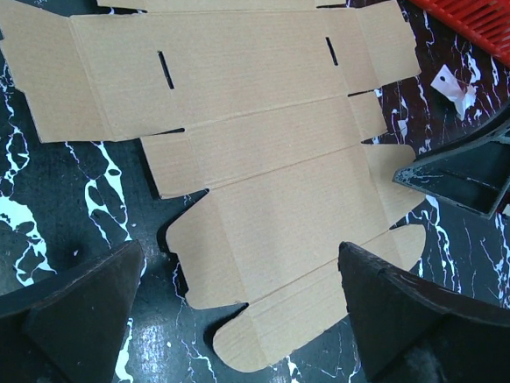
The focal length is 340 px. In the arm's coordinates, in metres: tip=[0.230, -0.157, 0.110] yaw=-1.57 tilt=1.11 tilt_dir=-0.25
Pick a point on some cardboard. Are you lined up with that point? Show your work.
Cardboard: at (253, 80)
Where the gripper would land if it went straight down: (173, 254)
Error right in the picture ≈ 0.061 m
Error up in the picture ≈ 0.148 m
Picture right, in the arm's axes = (cos(yaw), sin(yaw)) = (cos(-1.57), sin(-1.57)) = (0.001, -1.000)
Picture up, in the arm's axes = (-sin(yaw), cos(yaw)) = (1.000, 0.001)
Move = error right · picture right + error up · picture up = 0.061 · (0.001, -1.000) + 0.148 · (1.000, 0.001) = (0.148, -0.061) m
Goal = tip + move = (0.230, -0.157) + (0.148, -0.061) = (0.378, -0.218) m
Length of the move = √(0.148² + (-0.061)²) = 0.160 m
Lined up (within 0.02 m)? 0.160 ≥ 0.02, so no
